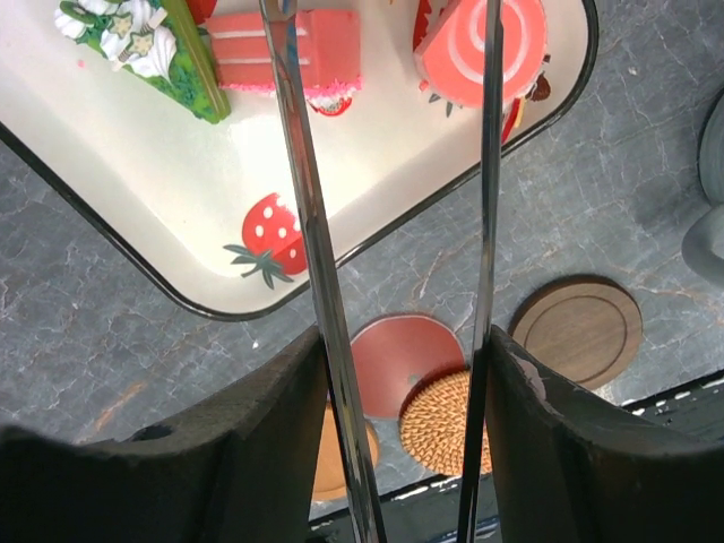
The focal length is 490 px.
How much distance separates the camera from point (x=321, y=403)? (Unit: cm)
~13.3 centimeters

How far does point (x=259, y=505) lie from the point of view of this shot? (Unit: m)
~0.080 meters

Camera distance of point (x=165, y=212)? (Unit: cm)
~27.7 centimeters

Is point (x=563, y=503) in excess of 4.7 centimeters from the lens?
Yes

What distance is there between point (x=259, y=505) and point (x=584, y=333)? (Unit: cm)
~27.7 centimeters

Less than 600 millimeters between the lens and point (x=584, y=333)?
Yes

